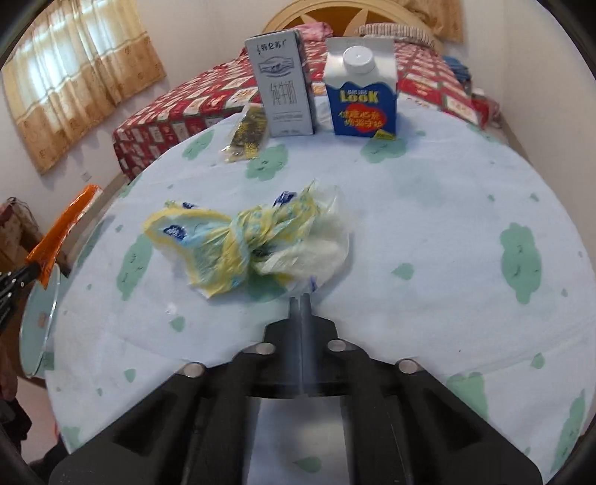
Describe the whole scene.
A round table covered with a pale, cloud-patterned cloth holds a crumpled plastic bag, two cartons and a small packet. Behind it are a bed with a red and white patterned cover and a window with patterned curtains. Black gripper parts reach in from the bottom of the view.
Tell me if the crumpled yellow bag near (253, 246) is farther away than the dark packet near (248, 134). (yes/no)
no
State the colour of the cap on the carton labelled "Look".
The cap is white.
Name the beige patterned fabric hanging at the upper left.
Curtains.
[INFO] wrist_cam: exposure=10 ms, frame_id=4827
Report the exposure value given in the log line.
The exposure is 10 ms.
